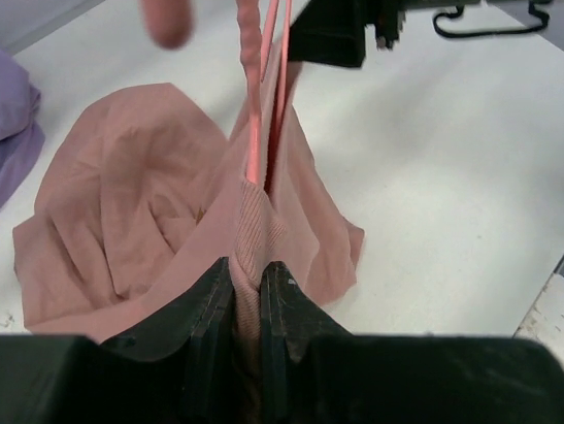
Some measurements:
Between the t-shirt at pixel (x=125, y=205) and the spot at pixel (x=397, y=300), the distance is 32.4 centimetres.
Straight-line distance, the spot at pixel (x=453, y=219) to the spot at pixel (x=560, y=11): 42.1 centimetres.
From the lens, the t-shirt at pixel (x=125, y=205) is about 44.2 centimetres away.
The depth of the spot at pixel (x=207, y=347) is 7.8 centimetres.
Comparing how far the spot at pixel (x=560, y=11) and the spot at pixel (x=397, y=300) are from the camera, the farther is the spot at pixel (x=560, y=11).
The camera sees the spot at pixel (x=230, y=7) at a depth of 59.7 centimetres.
